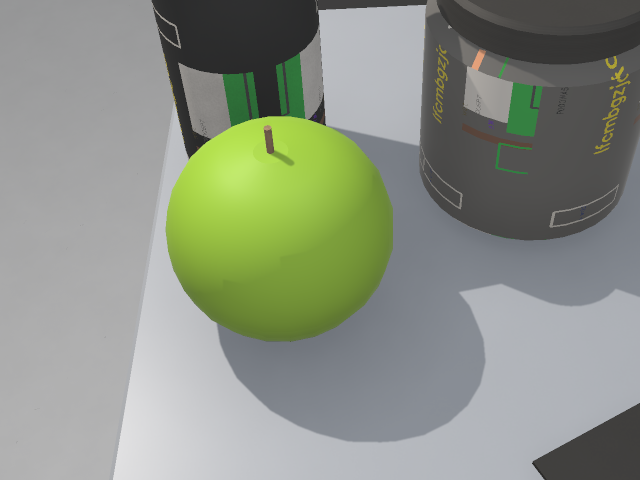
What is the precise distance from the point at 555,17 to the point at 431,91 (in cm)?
6.1

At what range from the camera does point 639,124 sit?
32.0 cm

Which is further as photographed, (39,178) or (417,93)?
(39,178)

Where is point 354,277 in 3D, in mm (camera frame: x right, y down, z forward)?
(11, 12, 285)

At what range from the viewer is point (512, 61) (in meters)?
0.289

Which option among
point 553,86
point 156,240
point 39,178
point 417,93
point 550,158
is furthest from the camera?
point 39,178

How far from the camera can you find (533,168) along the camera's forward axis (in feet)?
1.032

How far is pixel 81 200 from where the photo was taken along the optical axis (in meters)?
1.493

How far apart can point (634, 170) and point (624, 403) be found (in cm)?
12.0

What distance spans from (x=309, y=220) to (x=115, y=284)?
113.8cm

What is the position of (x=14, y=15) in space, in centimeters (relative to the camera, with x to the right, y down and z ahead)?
(-67.3, -49.5, 189.2)

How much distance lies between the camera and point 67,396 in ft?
4.028

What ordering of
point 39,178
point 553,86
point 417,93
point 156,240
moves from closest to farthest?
point 553,86
point 156,240
point 417,93
point 39,178

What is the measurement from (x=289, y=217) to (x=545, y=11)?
108mm

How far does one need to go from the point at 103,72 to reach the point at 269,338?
154.4cm

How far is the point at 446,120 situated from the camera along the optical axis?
0.323 m

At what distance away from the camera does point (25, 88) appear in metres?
1.714

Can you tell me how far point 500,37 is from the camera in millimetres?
284

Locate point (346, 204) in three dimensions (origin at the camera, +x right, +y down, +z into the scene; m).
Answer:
(0.009, -0.012, 0.279)

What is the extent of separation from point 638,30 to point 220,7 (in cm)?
14.0

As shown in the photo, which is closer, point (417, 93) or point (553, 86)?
point (553, 86)

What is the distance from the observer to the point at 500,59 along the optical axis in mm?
291
